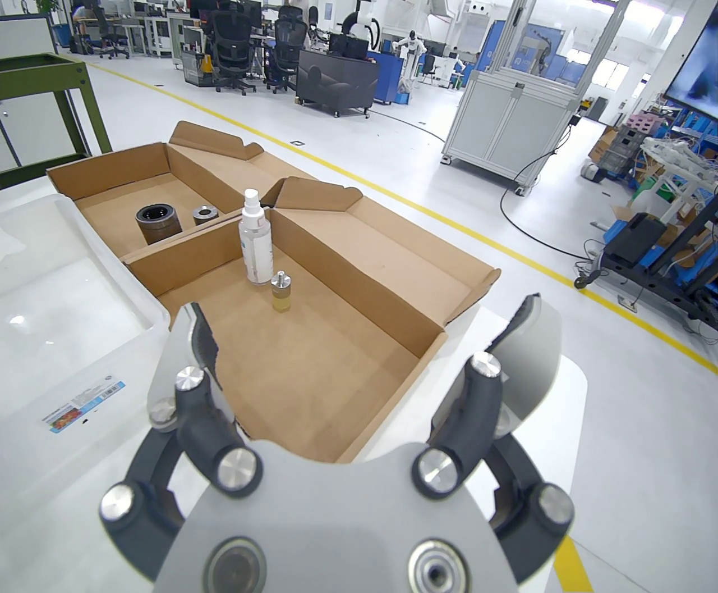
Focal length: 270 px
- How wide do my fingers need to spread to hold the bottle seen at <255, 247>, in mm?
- 42 millimetres
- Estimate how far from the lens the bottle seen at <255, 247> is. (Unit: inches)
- 14.1 inches
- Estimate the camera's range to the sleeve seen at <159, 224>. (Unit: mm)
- 369 millimetres
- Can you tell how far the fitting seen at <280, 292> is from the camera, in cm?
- 35.6 centimetres
